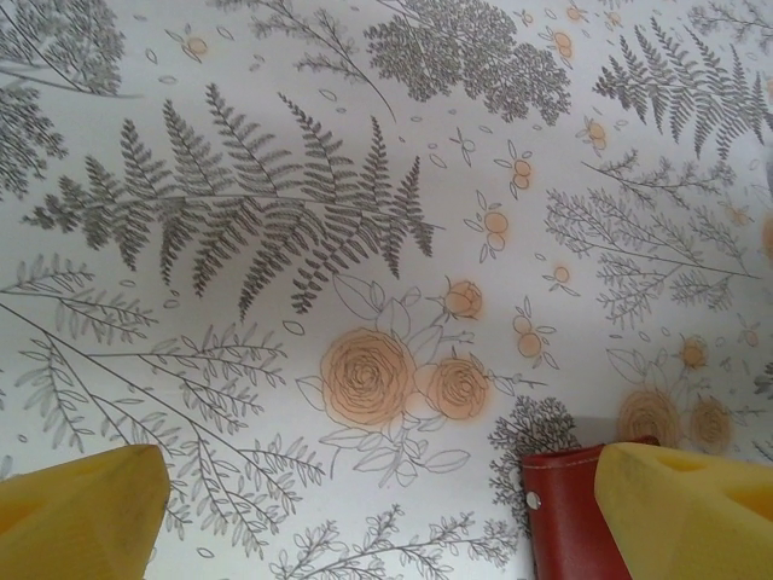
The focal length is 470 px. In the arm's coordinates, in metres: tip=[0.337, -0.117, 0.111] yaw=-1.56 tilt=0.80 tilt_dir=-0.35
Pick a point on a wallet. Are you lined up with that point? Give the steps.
Wallet: at (573, 543)
Going straight down, the gripper lands at: (313, 446)
Gap right in the picture ≈ 0.101 m
Gap up in the picture ≈ -0.038 m
Picture right, in the arm's axes = (cos(yaw), sin(yaw)) = (cos(-1.56), sin(-1.56)) = (0.011, -1.000)
Picture up, in the arm's axes = (-sin(yaw), cos(yaw)) = (1.000, 0.011)
Move = gap right × picture right + gap up × picture up = 0.101 × (0.011, -1.000) + (-0.038) × (1.000, 0.011) = (-0.037, -0.101) m
Goal = tip + move = (0.337, -0.117) + (-0.037, -0.101) = (0.300, -0.218) m
Length of the move = √((-0.037)² + (-0.101)²) = 0.108 m
Lined up (within 0.02 m)? 0.108 ≥ 0.02, so no
